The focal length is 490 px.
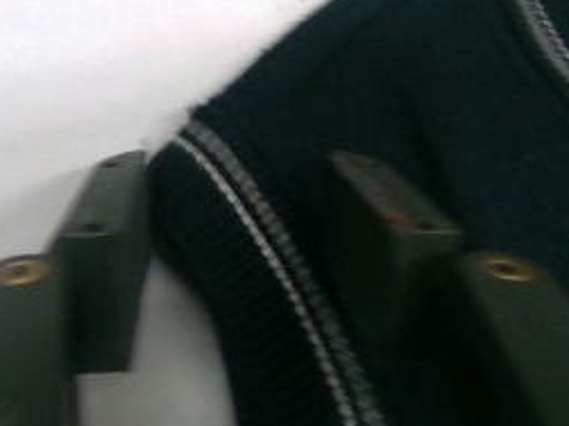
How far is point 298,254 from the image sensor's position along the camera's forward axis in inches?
4.01

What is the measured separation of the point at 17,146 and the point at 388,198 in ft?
0.262

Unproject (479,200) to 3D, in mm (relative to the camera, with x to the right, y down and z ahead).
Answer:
(48, -3, 131)

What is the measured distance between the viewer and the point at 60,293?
6.5 cm

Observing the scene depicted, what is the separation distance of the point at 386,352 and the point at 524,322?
0.078ft

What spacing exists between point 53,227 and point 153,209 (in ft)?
0.072

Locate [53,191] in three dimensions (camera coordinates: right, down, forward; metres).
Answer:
(-0.051, -0.005, 0.103)

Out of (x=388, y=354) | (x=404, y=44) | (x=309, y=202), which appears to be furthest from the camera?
(x=404, y=44)

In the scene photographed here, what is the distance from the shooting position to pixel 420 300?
0.084 m

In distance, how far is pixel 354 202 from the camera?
0.095 metres

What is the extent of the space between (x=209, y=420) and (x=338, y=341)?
30mm

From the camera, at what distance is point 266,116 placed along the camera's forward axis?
0.374 ft

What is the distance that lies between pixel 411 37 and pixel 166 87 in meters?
0.069

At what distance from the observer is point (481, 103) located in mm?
143

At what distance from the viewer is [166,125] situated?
4.28 inches

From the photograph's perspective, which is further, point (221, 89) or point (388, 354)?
point (221, 89)

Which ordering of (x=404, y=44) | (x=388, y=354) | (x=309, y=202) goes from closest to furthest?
(x=388, y=354) → (x=309, y=202) → (x=404, y=44)

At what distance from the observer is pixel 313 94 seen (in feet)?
0.404

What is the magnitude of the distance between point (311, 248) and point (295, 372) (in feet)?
0.083

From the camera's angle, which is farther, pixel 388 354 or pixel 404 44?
pixel 404 44

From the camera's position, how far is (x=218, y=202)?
10.2 cm

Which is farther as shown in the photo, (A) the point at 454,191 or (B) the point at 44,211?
(A) the point at 454,191

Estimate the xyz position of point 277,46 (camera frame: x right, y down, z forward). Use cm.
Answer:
(-0.2, -4.1, 12.4)
